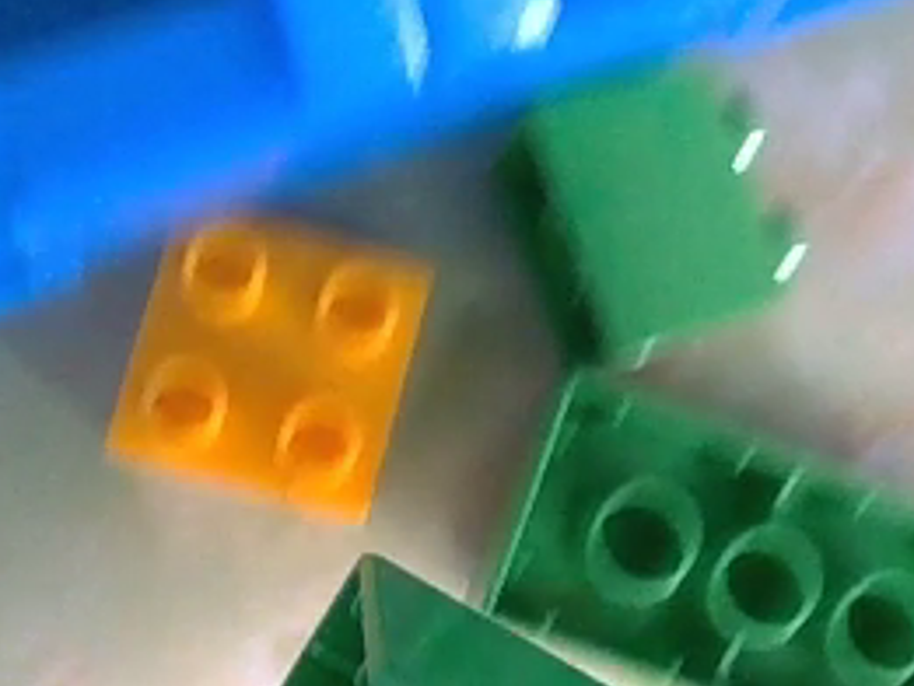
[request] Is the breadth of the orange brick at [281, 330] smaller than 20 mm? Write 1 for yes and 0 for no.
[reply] 0
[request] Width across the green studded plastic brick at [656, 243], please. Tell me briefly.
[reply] Approximately 31 mm.
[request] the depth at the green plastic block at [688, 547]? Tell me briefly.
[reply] Approximately 166 mm.
